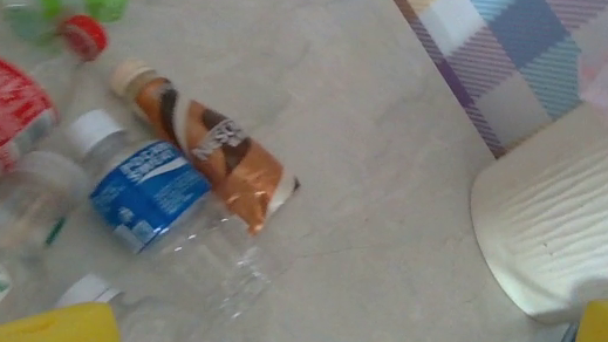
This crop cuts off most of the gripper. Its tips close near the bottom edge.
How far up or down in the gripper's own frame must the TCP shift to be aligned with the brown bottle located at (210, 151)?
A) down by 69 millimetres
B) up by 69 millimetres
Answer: A) down by 69 millimetres
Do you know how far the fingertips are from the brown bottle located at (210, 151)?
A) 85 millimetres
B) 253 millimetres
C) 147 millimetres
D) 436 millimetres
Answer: B) 253 millimetres
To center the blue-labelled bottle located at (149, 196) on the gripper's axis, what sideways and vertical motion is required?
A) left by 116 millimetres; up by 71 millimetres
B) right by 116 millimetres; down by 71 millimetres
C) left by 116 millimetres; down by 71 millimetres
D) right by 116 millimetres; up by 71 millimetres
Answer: C) left by 116 millimetres; down by 71 millimetres
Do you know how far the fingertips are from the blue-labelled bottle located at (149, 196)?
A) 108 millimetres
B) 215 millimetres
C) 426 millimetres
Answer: B) 215 millimetres
